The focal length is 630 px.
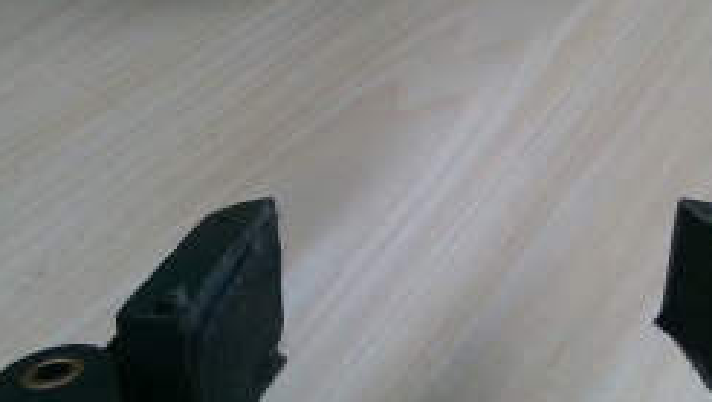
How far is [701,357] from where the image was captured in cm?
9.1

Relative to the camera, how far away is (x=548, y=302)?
0.577 ft

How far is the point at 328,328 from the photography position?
0.172 meters

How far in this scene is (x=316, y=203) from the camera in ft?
0.634

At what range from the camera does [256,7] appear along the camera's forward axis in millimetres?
241

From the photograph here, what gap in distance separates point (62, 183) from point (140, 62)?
0.173 ft

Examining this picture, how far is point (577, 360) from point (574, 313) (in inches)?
0.54

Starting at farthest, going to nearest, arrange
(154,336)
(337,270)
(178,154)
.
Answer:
(178,154) > (337,270) > (154,336)

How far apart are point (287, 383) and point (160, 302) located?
0.323 ft

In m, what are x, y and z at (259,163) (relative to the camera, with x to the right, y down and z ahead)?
(-0.030, -0.012, 0.201)

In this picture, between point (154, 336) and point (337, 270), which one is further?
point (337, 270)

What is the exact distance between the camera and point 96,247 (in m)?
0.185

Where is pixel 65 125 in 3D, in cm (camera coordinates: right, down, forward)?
(-9.2, -2.4, 20.8)

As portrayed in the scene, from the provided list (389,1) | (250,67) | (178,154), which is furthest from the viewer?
(389,1)

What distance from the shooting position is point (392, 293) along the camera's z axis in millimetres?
177

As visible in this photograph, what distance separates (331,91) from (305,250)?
0.205 feet

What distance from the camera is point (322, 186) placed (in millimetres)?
197

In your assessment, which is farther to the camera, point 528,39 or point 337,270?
point 528,39

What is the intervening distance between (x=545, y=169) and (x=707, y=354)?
0.387 feet

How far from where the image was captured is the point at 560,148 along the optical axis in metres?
0.206

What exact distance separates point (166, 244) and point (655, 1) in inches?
8.34

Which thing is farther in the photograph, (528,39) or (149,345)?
(528,39)

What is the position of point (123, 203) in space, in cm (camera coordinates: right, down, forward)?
(-6.8, 0.1, 19.3)
